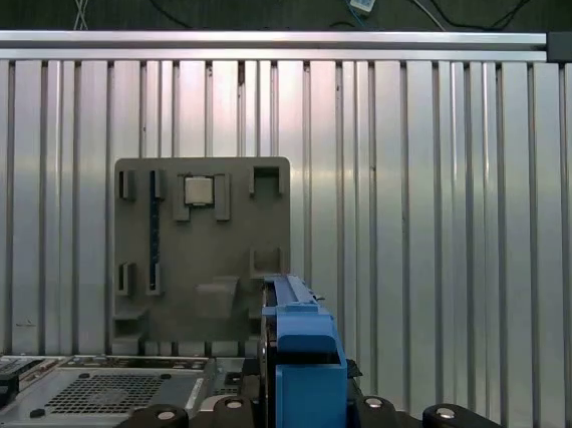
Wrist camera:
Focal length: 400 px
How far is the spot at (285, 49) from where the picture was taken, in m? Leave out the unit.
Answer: 0.494
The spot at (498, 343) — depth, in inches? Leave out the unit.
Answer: 19.2
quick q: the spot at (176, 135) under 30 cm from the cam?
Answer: no
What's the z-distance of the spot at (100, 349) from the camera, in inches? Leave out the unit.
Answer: 18.1
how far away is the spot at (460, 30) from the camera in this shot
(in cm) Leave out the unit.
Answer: 139.9
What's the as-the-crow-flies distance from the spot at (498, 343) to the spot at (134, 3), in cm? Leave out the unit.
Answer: 143.5
